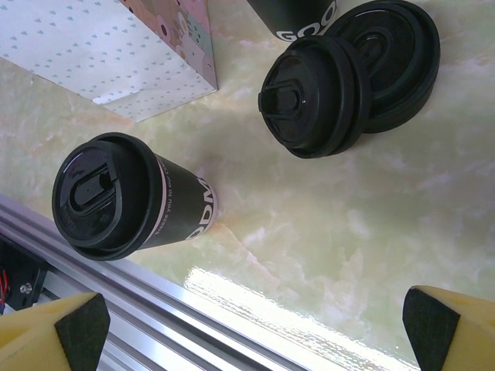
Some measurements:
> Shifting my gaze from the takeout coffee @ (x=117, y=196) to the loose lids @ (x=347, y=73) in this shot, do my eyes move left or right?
Right.
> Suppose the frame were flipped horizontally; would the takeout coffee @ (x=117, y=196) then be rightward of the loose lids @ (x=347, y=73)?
Yes.
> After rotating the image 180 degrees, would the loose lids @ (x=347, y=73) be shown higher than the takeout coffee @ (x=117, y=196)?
No.
